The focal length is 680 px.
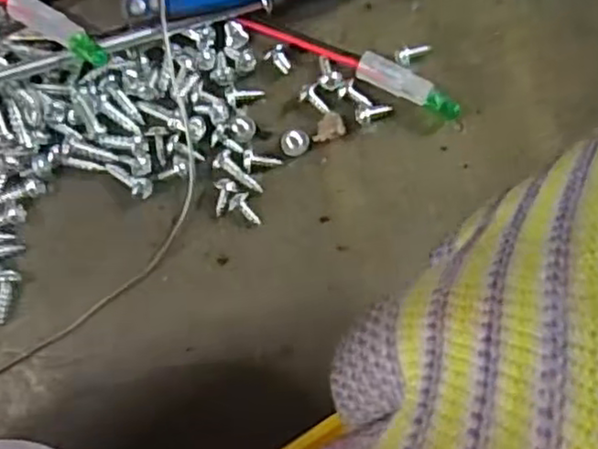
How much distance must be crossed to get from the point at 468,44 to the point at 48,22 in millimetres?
102

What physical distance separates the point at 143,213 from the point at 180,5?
5.2 cm

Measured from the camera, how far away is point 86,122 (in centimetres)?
17.7

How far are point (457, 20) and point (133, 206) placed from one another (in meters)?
0.095

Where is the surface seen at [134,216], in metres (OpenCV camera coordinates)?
(-0.042, -0.002, 0.179)

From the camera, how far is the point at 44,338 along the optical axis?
17.9 centimetres

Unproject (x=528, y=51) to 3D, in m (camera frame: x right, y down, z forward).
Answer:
(0.057, -0.043, 0.168)

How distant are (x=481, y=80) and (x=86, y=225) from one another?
10.7 cm

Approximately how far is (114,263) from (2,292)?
0.029 m

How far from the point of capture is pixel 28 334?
0.589ft

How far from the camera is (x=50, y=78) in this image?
178mm

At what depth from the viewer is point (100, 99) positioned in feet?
0.581

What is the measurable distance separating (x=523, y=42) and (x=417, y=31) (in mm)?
27

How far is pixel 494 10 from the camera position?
16.9 cm

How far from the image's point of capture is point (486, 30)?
0.170m

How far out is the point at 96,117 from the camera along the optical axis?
0.177 metres

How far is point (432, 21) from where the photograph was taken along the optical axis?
0.564ft

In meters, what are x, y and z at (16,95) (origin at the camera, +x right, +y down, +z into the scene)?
(-0.069, -0.031, 0.175)
